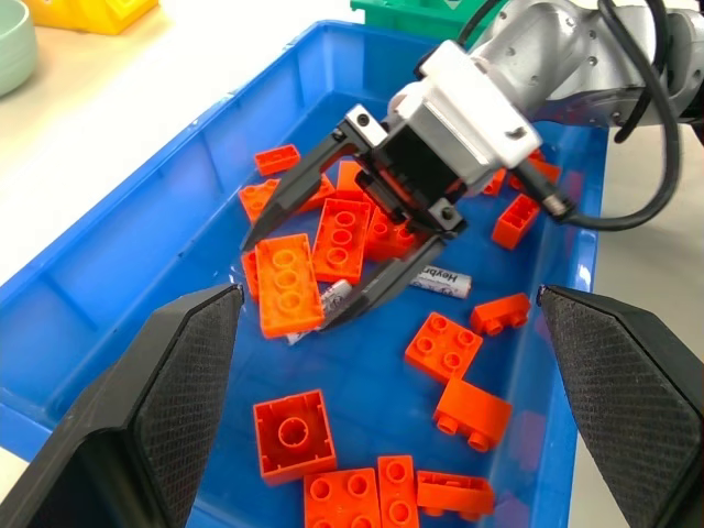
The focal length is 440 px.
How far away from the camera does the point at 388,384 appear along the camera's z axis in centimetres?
21.4

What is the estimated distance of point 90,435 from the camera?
5.4 cm

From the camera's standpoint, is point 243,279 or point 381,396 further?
point 243,279

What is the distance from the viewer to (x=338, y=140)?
0.203 metres

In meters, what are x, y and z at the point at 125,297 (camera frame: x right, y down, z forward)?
(-0.121, 0.016, 0.232)

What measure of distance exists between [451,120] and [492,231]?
121 mm

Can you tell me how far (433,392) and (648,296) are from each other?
0.147 meters

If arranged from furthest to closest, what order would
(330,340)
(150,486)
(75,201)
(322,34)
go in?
(322,34) > (75,201) > (330,340) > (150,486)

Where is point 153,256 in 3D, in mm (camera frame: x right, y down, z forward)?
(-111, -6, 242)

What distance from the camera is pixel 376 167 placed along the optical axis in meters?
0.207

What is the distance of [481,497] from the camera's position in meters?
0.169

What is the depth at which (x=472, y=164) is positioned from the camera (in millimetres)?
172

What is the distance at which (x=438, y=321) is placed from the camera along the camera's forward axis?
224mm

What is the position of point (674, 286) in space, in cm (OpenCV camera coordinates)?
(19.5, 1.1, 25.8)

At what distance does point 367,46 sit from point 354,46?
0.012 meters

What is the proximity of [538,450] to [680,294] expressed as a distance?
0.177 metres

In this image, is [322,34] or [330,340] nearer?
[330,340]

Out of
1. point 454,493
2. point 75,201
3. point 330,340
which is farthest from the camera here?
point 75,201

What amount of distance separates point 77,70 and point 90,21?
80 millimetres

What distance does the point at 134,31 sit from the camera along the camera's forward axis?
0.479m

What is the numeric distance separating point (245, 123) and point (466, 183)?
170mm

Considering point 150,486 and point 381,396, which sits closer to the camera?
point 150,486

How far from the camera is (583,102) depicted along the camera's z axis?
0.208 m
